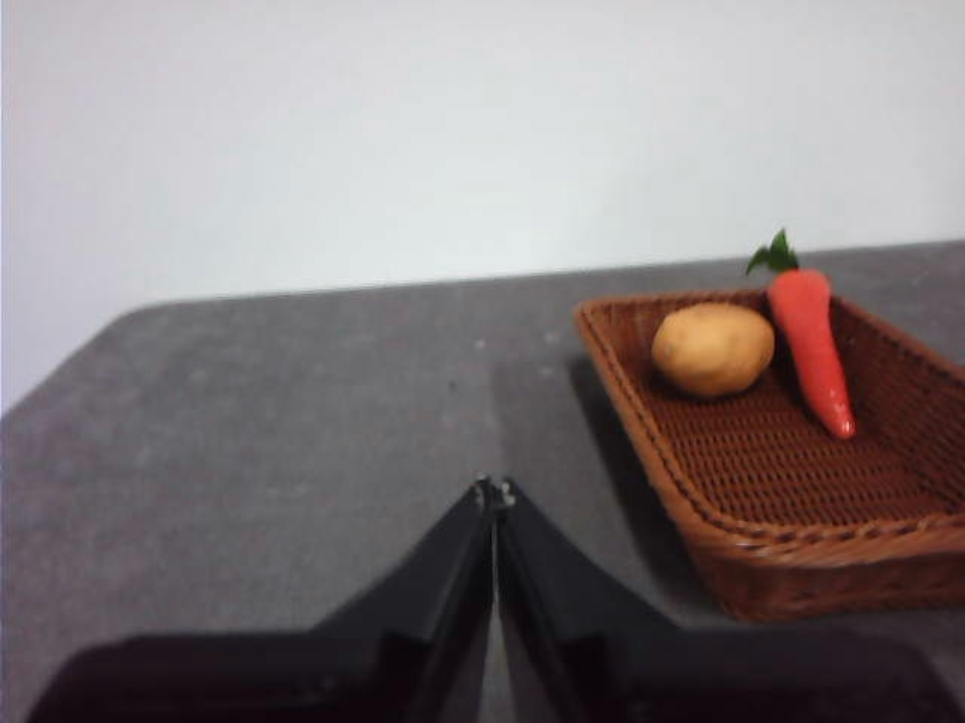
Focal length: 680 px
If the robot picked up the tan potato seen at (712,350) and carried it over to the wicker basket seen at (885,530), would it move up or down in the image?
down
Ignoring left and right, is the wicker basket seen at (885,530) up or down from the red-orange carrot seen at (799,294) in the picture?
down
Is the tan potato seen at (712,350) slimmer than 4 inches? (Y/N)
Y
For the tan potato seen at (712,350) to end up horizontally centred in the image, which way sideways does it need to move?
left
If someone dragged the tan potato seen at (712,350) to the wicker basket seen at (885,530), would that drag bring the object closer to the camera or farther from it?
closer
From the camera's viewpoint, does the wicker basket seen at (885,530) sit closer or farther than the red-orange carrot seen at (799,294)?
closer
